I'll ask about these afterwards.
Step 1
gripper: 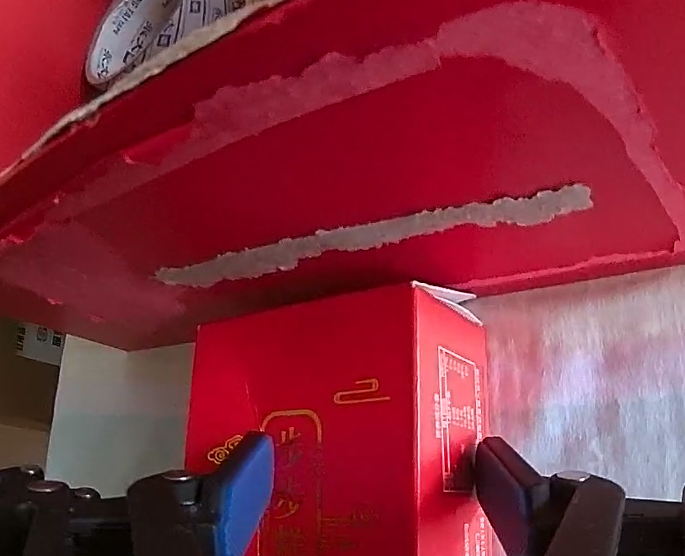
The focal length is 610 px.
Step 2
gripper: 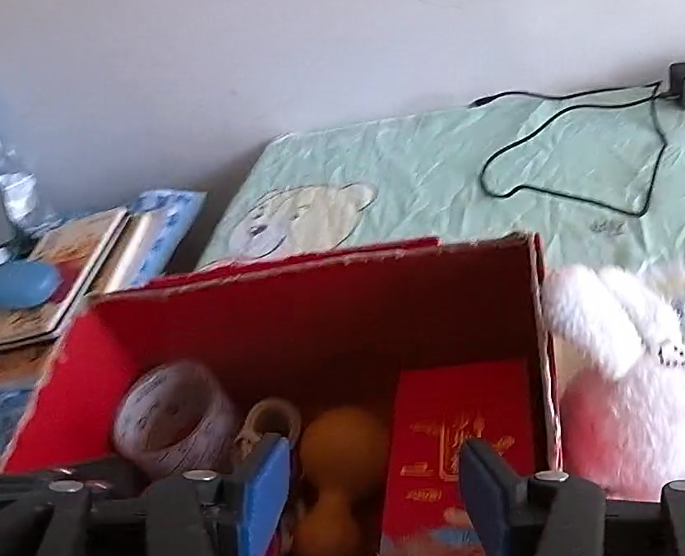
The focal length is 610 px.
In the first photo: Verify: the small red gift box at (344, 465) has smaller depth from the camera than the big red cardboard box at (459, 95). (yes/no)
No.

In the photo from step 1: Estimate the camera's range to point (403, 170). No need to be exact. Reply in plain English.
Point (403, 170) is at a depth of 11 cm.

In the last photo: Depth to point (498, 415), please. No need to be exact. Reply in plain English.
Point (498, 415) appears at a camera distance of 33 cm.

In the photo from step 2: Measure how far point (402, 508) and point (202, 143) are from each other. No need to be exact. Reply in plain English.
Point (402, 508) and point (202, 143) sit about 64 cm from each other.

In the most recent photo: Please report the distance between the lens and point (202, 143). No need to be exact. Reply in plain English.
As far as I can tell, point (202, 143) is 82 cm from the camera.

